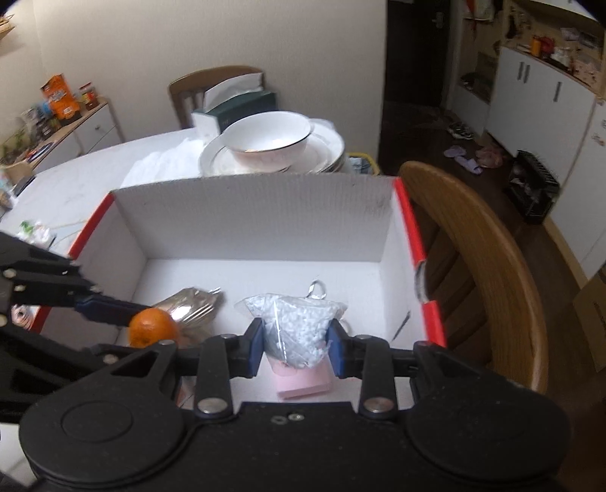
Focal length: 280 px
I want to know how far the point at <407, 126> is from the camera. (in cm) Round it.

211 centimetres.

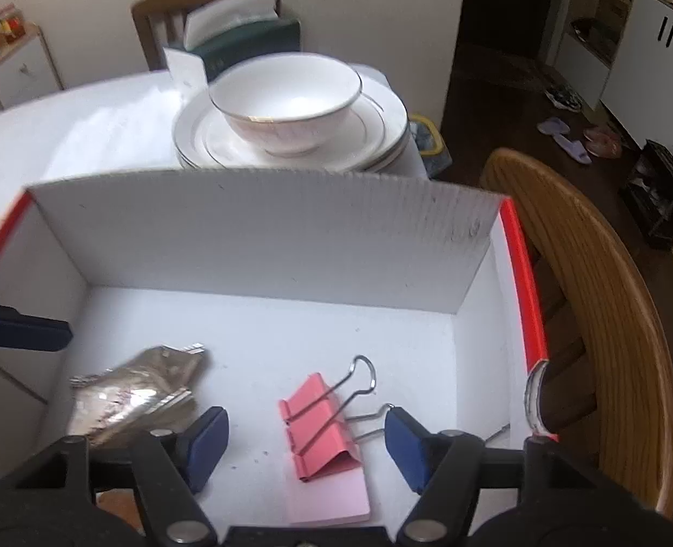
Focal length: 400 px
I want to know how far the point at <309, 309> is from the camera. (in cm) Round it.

27 centimetres.

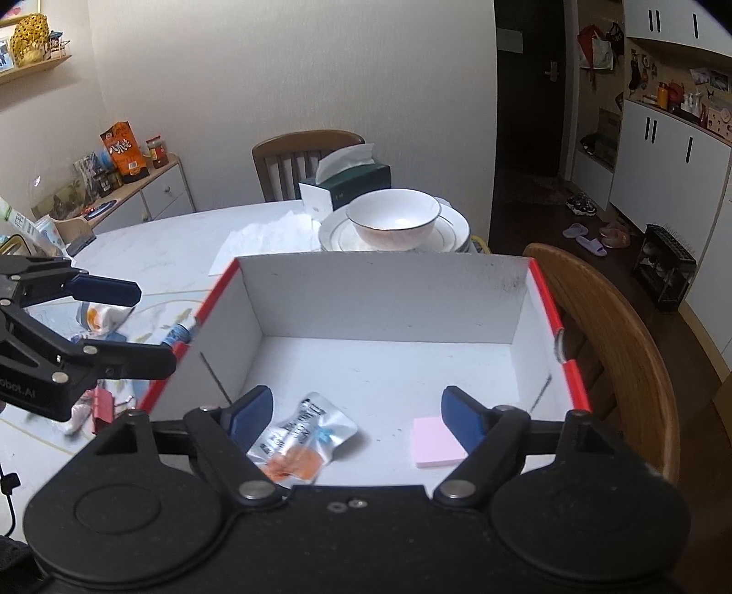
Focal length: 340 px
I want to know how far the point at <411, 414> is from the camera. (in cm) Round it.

29 centimetres.

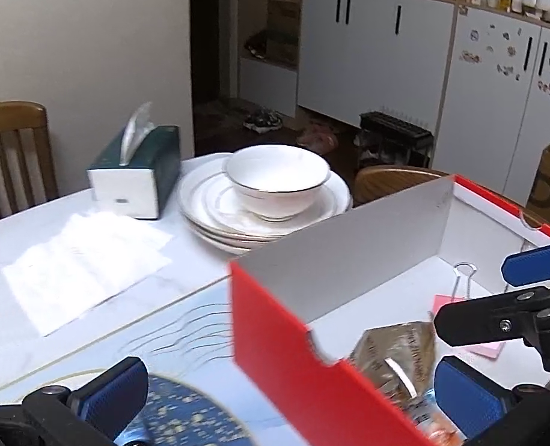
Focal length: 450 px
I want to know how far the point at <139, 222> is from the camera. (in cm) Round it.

55 centimetres.

